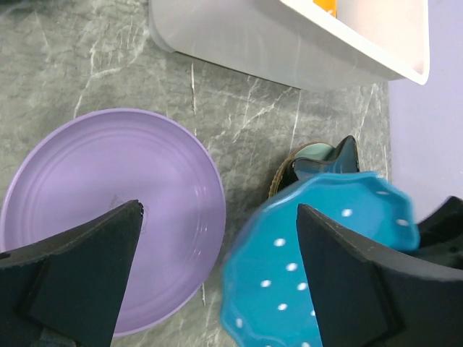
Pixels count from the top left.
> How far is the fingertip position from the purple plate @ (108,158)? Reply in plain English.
Around 15.9 centimeters, I'd say.
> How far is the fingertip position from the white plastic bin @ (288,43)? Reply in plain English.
Around 18.3 centimeters, I'd say.
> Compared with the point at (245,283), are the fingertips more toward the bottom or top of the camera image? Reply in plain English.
The fingertips are closer to the top edge than the point at (245,283).
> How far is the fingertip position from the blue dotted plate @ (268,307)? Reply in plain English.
Around 14.9 centimeters, I'd say.
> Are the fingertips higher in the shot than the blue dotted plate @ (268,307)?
Yes.
